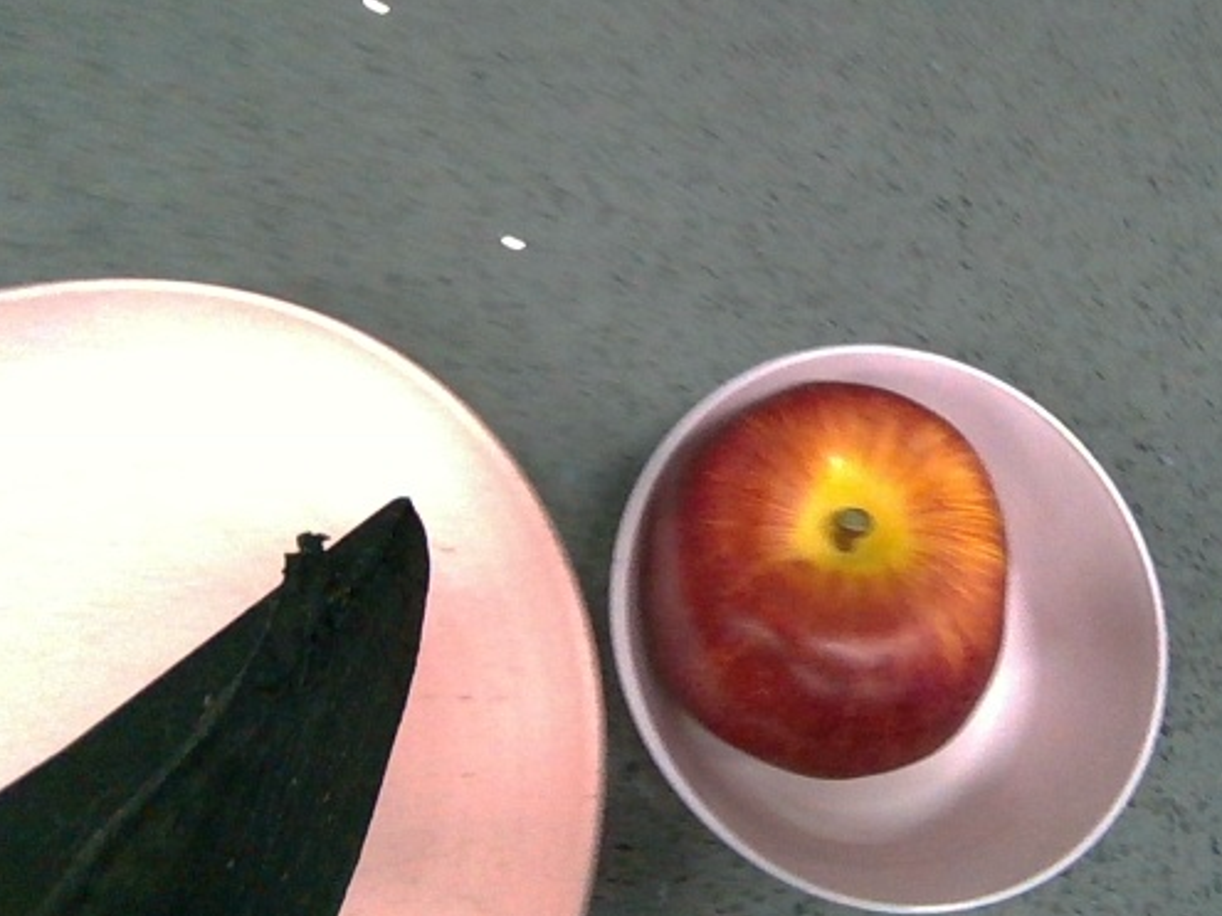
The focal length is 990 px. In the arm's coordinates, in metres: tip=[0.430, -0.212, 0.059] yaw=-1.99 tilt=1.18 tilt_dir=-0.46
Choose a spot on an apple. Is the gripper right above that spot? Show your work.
Apple: pixel (825, 578)
Where the gripper would land: (726, 809)
Error right in the picture ≈ 0.014 m
Error up in the picture ≈ 0.032 m
Picture right, in the arm's axes = (cos(yaw), sin(yaw)) = (cos(-1.99), sin(-1.99)) = (-0.407, -0.913)
Picture up, in the arm's axes = (-sin(yaw), cos(yaw)) = (0.913, -0.407)
Move = error right · picture right + error up · picture up = 0.014 · (-0.407, -0.913) + 0.032 · (0.913, -0.407) = (0.024, -0.026) m
New position = tip + move = (0.430, -0.212) + (0.024, -0.026) = (0.454, -0.238) m
Distance to move = √(0.024² + (-0.026)²) = 0.035 m
Lined up (within 0.02 m)? 0.035 ≥ 0.02, so no
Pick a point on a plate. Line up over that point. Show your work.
Plate: pixel (146, 490)
Where the gripper would land: (726, 809)
Error right in the picture ≈ -0.140 m
Error up in the picture ≈ 0.071 m
Picture right, in the arm's axes = (cos(yaw), sin(yaw)) = (cos(-1.99), sin(-1.99)) = (-0.407, -0.913)
Picture up, in the arm's axes = (-sin(yaw), cos(yaw)) = (0.913, -0.407)
Move = error right · picture right + error up · picture up = -0.140 · (-0.407, -0.913) + 0.071 · (0.913, -0.407) = (0.122, 0.099) m
New position = tip + move = (0.430, -0.212) + (0.122, 0.099) = (0.552, -0.113) m
Distance to move = √(0.122² + 0.099²) = 0.157 m
Lined up to begin with (within 0.02 m)? 0.157 ≥ 0.02, so no
